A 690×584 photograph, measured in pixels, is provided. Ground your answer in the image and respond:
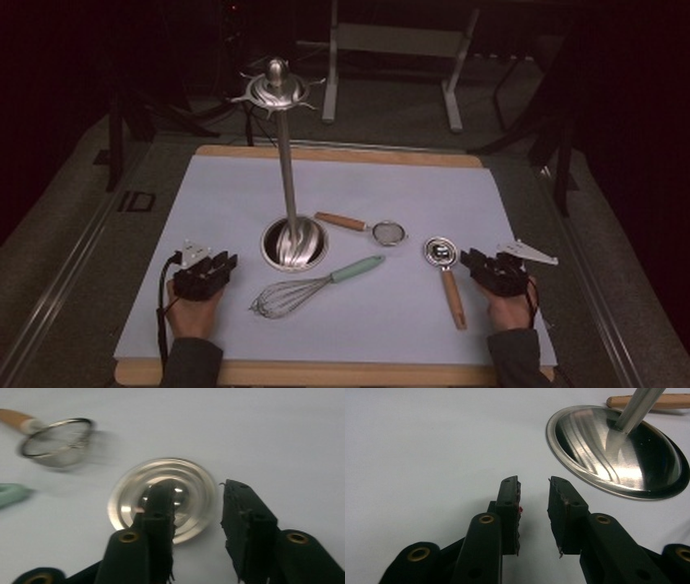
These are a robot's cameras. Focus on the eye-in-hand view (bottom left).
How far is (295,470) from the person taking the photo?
180mm

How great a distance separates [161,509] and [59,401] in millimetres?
312

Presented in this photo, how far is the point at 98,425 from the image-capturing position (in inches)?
10.61

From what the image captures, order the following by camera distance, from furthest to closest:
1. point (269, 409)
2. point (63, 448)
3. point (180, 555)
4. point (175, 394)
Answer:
point (175, 394)
point (269, 409)
point (63, 448)
point (180, 555)

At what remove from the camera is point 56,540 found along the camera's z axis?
0.590 feet

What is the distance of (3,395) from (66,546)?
0.333 metres

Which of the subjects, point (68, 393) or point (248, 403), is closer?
point (248, 403)

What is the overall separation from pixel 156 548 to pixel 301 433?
0.184 m

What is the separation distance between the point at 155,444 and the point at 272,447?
10.6 cm

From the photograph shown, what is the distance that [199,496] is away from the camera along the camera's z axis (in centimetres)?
16.8

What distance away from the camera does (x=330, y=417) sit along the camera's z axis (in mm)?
210

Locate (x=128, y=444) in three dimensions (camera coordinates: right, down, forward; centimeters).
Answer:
(-4.4, -4.1, 23.8)

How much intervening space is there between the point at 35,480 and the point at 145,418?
127mm

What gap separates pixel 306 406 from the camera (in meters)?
0.226

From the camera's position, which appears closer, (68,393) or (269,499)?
(269,499)

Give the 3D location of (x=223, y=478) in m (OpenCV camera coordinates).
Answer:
(0.040, -0.006, 0.188)

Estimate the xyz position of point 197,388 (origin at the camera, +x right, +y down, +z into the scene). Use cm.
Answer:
(2.9, -11.5, 28.2)

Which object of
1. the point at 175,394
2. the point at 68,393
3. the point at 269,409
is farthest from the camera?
the point at 68,393

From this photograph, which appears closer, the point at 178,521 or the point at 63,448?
the point at 178,521

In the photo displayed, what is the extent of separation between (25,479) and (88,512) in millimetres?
91

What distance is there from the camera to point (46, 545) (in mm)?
179

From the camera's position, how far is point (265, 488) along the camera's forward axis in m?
0.175

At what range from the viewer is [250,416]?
0.760 feet
